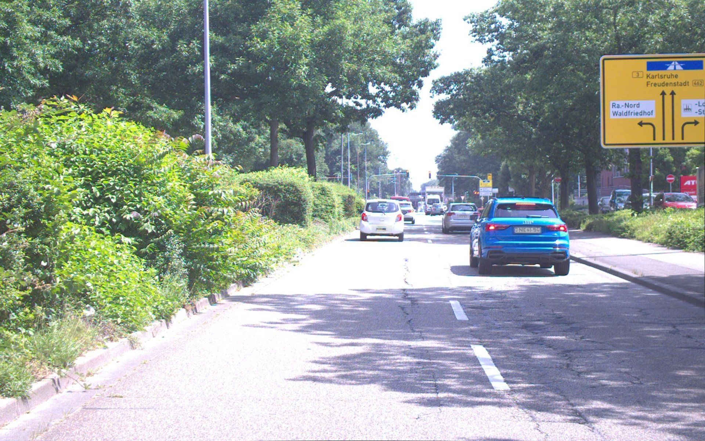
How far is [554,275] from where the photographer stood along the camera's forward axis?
25.3m

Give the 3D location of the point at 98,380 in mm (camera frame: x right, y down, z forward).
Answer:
(-2084, 1355, 10441)

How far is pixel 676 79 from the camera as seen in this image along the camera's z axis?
3156cm

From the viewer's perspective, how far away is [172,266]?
15.7m

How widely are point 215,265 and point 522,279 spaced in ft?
30.6

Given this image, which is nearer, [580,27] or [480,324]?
[480,324]

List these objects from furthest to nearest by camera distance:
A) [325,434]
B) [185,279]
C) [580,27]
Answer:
[580,27] → [185,279] → [325,434]

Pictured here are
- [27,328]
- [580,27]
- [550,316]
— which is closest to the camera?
[27,328]

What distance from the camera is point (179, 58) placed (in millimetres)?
46777

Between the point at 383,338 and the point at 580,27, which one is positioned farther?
the point at 580,27

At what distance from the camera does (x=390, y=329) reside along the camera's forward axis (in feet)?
49.1

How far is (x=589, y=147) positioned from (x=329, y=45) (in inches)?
677

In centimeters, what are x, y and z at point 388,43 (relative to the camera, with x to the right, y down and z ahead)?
(157, -698, 5139)

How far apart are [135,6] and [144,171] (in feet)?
111

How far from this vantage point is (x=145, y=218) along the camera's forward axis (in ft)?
50.6

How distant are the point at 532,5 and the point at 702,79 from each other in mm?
17029

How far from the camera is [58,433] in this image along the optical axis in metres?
8.16

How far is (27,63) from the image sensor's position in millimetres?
40165

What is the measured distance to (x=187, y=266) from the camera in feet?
51.8

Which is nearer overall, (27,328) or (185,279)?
(27,328)

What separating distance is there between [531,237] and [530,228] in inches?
11.7

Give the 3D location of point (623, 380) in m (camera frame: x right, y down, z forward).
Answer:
(2.38, 1.42, 10.97)

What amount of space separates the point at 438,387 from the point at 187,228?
20.8ft
